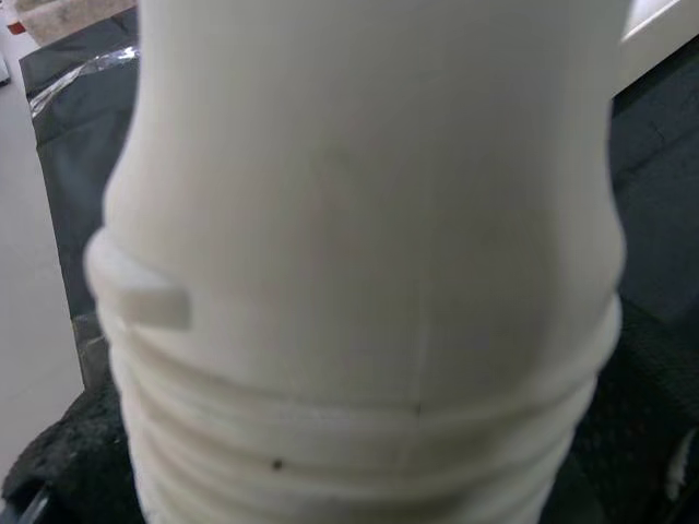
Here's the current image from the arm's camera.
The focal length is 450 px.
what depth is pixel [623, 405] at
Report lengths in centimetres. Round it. 6
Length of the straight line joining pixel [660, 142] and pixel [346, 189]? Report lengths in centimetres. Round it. 20
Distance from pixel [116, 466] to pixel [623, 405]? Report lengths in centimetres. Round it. 7
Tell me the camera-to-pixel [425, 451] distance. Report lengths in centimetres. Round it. 5
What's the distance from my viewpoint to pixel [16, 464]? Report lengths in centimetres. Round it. 7
